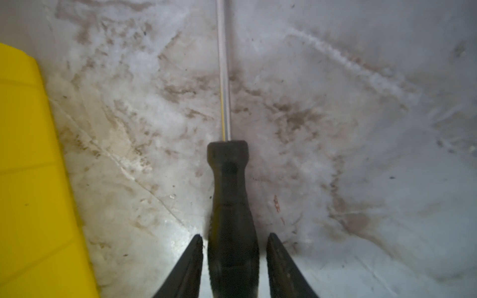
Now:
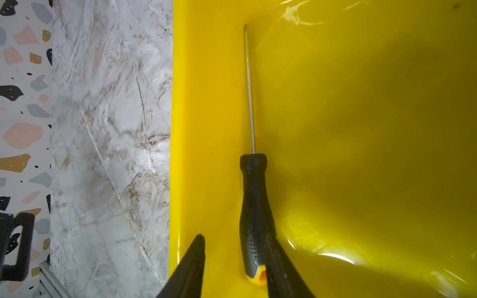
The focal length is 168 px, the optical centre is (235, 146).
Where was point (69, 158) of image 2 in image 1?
out of view
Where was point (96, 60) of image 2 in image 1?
out of view
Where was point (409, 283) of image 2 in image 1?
out of view
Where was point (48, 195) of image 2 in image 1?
out of view
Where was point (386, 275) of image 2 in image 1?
out of view
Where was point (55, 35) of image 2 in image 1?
out of view
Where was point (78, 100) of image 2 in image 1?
out of view
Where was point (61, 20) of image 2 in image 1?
out of view
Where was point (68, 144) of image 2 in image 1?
out of view
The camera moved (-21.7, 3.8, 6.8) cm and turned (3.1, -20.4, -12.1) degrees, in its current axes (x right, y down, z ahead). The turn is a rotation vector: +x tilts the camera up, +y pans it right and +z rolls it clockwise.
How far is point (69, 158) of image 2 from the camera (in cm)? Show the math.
Same point in image 1: out of view, so can't triangulate
Estimated depth ≈ 34.1 cm
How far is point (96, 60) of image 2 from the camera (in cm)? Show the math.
Same point in image 1: out of view, so can't triangulate
Estimated depth ≈ 28.1 cm
